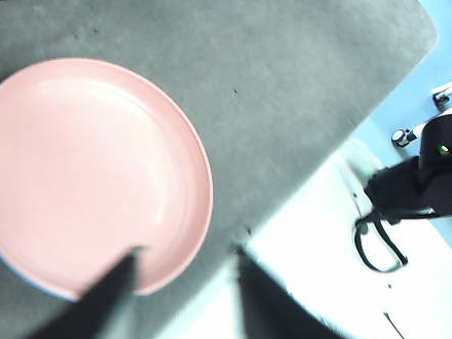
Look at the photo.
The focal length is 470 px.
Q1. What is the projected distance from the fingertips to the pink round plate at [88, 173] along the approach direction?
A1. Still 0.254m.

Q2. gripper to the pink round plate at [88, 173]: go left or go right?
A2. Pretty sure it's left.

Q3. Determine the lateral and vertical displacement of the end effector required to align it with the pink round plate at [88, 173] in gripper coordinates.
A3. The gripper should go 0.084m to the left and 0.085m down.

